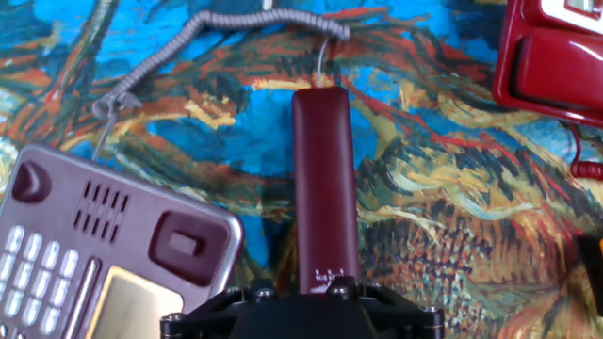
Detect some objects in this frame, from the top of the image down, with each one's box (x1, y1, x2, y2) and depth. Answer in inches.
- red telephone: [492, 0, 603, 180]; 11.3 in
- gray coiled cord: [91, 8, 350, 160]; 13.7 in

